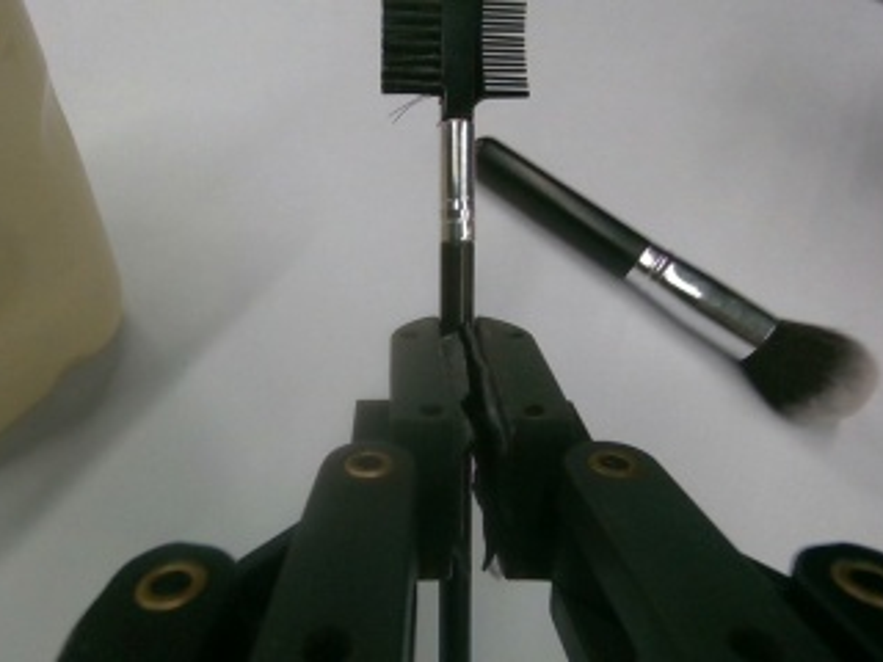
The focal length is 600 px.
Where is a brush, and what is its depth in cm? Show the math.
Location: (807, 368)
Edges: (521, 211), (861, 401)
Size in pixels = sqrt((861 - 521)**2 + (401 - 211)**2) = 389 px
Physical size ~ 13.2 cm
Distance from the camera = focal length * physical size / size in pixels = 600 * 13.2 / 389 = 20.4 cm
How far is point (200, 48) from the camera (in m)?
0.252
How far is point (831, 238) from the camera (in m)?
0.269
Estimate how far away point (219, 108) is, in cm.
23.6
